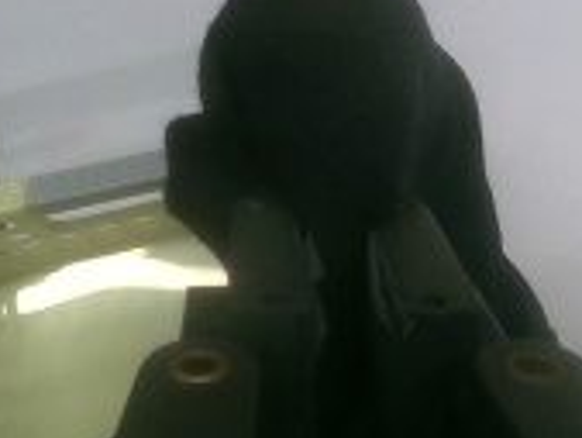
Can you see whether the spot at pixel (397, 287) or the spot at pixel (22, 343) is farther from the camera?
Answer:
The spot at pixel (22, 343) is more distant.
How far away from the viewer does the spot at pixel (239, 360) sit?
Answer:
The spot at pixel (239, 360) sits about 7.4cm away.
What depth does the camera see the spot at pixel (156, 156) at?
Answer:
I'd estimate 26.1cm.
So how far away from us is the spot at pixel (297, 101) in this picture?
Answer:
That's 11.1cm.
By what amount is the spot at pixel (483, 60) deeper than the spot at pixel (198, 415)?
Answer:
28.5cm more distance.
